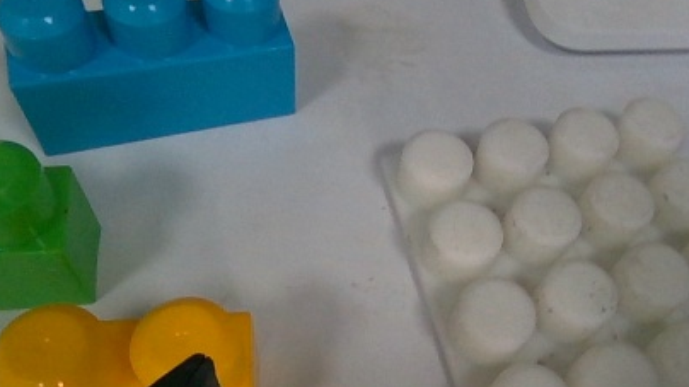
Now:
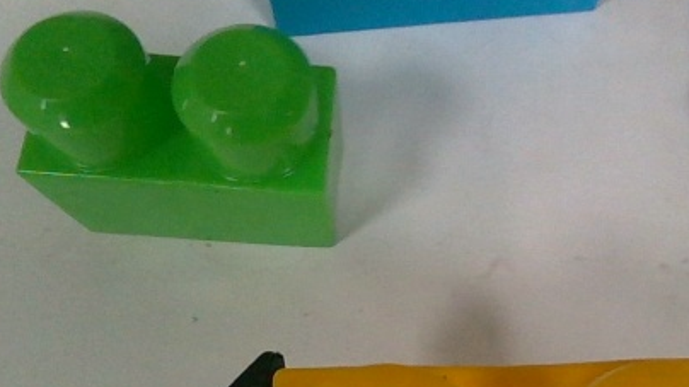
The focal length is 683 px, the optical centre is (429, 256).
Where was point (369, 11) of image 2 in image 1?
[113, 130]
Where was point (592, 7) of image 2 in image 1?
[292, 112]
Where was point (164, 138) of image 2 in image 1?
out of view
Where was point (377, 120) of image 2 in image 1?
[128, 207]
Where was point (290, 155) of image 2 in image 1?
[32, 226]
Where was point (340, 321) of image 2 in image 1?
hidden
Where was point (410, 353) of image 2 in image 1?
hidden
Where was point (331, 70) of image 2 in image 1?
[68, 168]
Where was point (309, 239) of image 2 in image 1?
[71, 296]
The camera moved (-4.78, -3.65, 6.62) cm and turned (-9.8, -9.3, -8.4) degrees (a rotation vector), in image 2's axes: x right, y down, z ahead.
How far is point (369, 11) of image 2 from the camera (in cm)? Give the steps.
Match in image 1: (113, 130)
Lens distortion: small
With the camera's turn undone = (113, 130) rotated by (9.8, 9.3, 8.4) degrees = (256, -22)
Disparity in x = 256 - 369 = -113 px
Pixels from centre = 256 - 429 = -173 px
Depth = (focal length * move right - pixels from centre * move ahead) / disparity = (683 * (-4.78) - (-173) * 6.62) / (-113) = (-3264.74 - (-1145.26)) / (-113) = -2119.48 / (-113) = 18.8 cm
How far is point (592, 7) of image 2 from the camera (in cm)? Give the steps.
Match in image 1: (292, 112)
Lens distortion: small
With the camera's turn undone = (292, 112) rotated by (9.8, 9.3, 8.4) degrees = (432, -23)
Disparity in x = 432 - 592 = -160 px
Pixels from centre = 432 - 429 = 3 px
Depth = (focal length * move right - pixels from centre * move ahead) / disparity = (683 * (-4.78) - 3 * 6.62) / (-160) = (-3264.74 - 19.86) / (-160) = -3284.6 / (-160) = 20.5 cm
